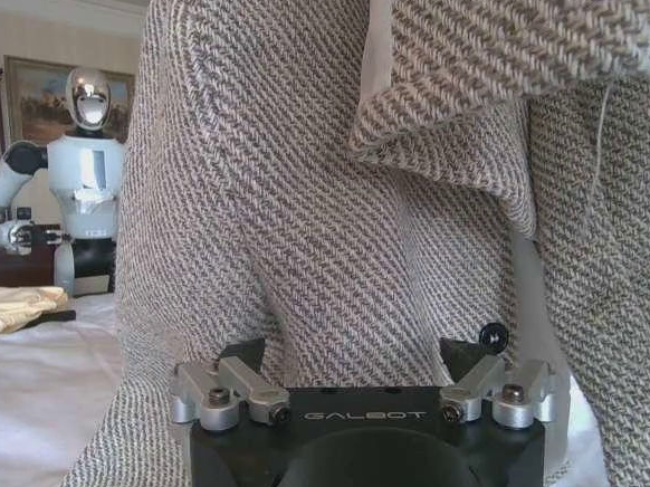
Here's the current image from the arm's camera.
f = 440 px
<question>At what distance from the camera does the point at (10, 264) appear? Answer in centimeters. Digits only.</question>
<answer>261.3</answer>
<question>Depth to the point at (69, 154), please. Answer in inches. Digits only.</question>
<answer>62.2</answer>
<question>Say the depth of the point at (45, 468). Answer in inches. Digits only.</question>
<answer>16.9</answer>
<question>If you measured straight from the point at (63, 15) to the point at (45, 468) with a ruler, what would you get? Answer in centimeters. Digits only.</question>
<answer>361.4</answer>
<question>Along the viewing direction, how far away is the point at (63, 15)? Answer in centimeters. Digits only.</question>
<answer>311.3</answer>
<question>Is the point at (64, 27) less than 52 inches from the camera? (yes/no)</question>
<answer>no</answer>
